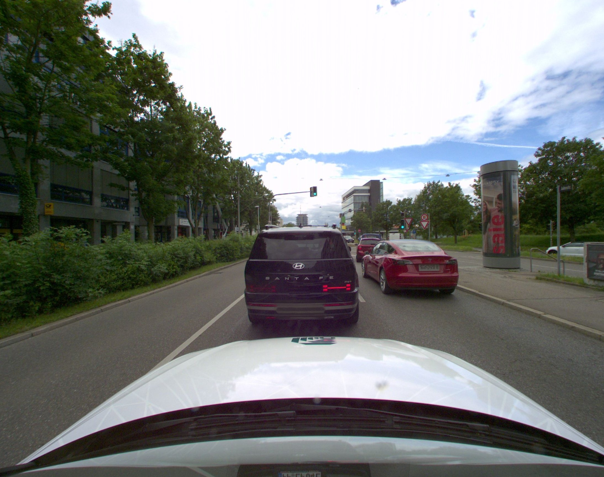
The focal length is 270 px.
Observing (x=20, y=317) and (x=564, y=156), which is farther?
(x=564, y=156)

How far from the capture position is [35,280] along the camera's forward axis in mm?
5633

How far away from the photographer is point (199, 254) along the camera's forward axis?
1358cm

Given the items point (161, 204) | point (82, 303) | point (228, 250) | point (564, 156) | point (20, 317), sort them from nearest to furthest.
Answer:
point (20, 317)
point (82, 303)
point (228, 250)
point (161, 204)
point (564, 156)

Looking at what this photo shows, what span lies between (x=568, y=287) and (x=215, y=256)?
14483mm

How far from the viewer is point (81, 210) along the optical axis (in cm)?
1842

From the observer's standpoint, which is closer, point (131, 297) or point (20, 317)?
point (20, 317)

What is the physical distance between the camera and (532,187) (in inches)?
1345

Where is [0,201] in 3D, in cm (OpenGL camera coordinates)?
(-1498, 181, -1379)

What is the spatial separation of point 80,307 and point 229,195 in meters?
38.0

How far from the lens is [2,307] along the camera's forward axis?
4.90 meters

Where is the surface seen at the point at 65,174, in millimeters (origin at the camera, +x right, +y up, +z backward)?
(-14893, 3993, -17337)

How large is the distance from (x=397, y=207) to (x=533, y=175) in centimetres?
2724

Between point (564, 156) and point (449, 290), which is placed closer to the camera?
point (449, 290)

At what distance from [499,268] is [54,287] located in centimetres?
1544

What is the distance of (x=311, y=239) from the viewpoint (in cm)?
404

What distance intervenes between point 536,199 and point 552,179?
3586mm

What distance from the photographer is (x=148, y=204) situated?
69.1 ft

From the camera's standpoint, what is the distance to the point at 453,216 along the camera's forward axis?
42.3 meters

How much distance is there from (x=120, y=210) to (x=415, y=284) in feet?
78.2

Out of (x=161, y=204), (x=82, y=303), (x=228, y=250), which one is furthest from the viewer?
(x=161, y=204)

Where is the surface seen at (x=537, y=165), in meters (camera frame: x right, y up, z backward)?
(28.56, 8.76, -31.53)

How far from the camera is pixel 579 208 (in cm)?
2863
